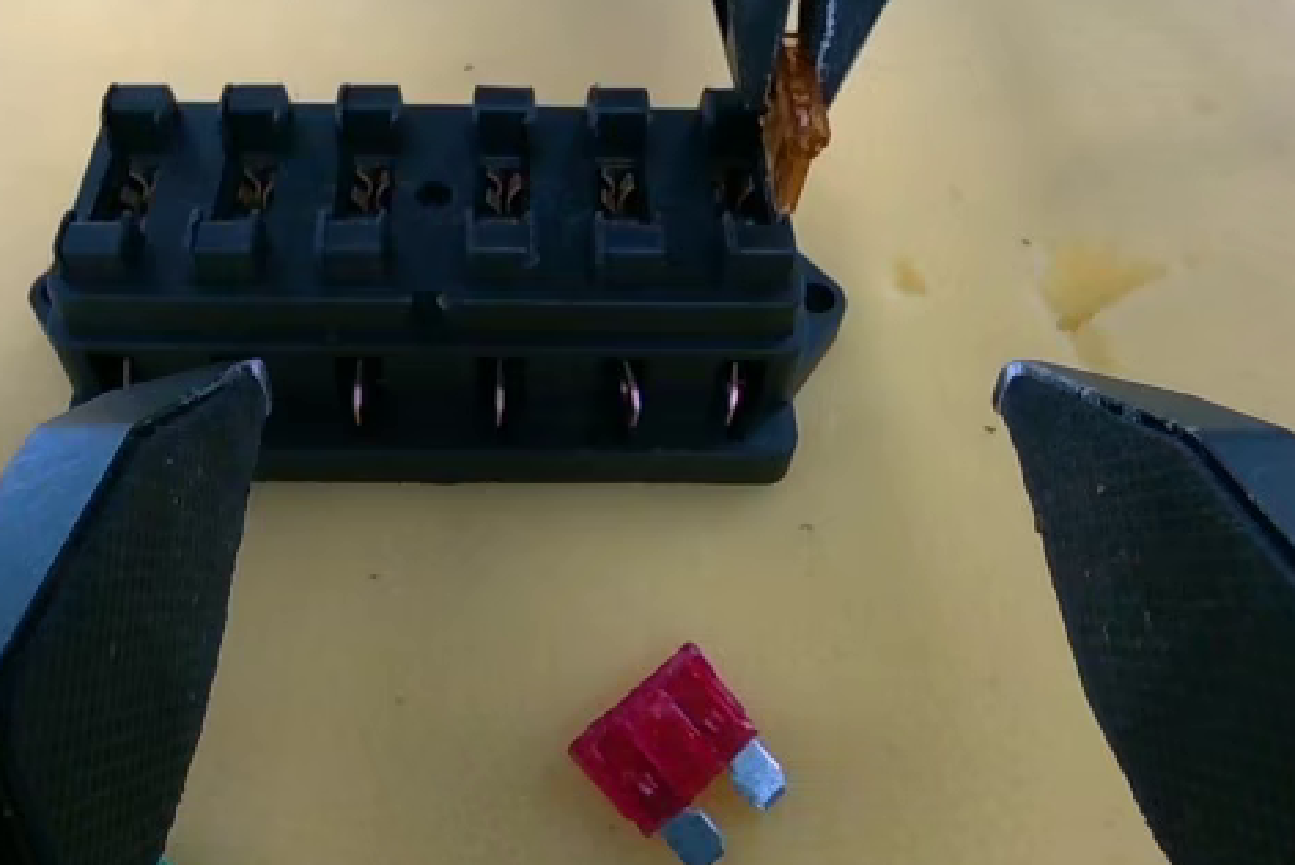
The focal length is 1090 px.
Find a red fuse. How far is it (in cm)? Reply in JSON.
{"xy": [679, 731], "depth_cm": 12.1}
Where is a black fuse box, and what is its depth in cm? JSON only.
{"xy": [503, 286], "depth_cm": 13.2}
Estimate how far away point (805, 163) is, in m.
0.135
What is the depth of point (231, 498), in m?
0.093
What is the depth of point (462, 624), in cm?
13.7
